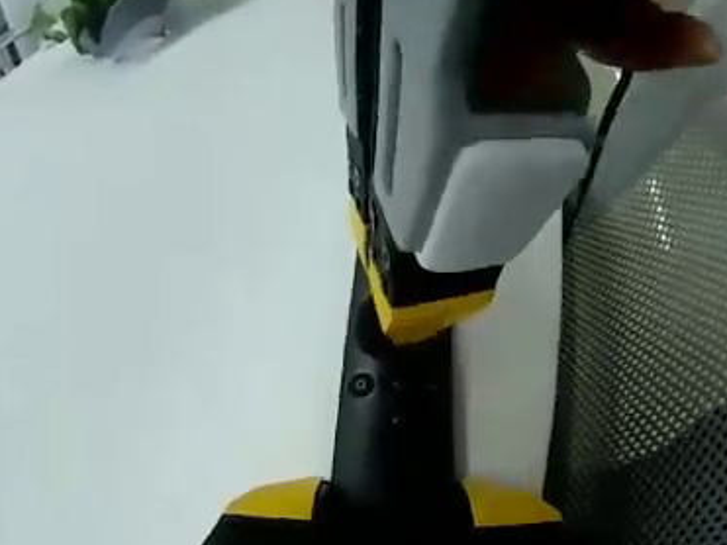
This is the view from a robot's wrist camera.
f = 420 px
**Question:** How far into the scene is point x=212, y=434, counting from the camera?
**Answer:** 0.140 meters

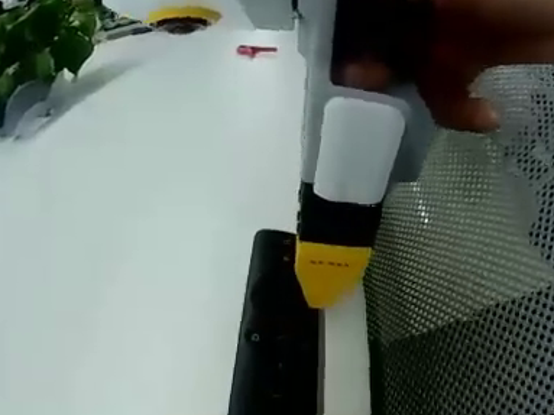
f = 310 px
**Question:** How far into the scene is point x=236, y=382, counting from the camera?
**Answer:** 0.105 meters

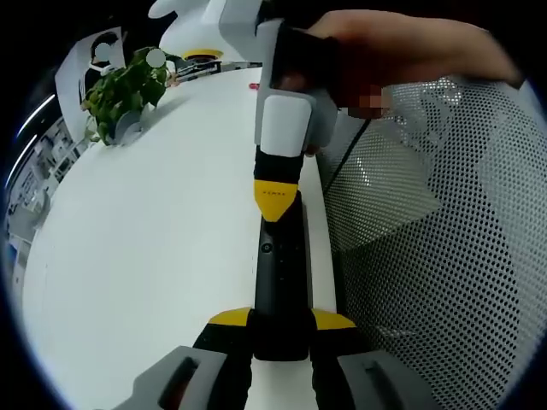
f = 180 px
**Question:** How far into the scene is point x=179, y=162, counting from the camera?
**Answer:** 0.243 meters

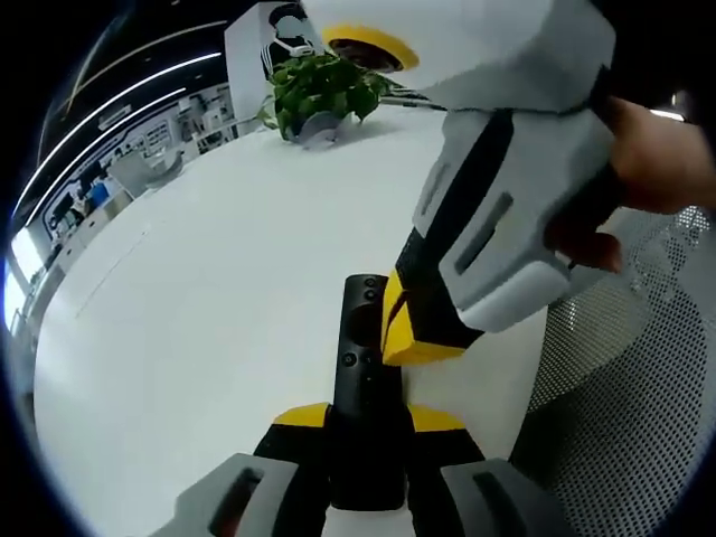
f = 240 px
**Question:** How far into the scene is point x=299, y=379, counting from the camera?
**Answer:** 0.137 meters

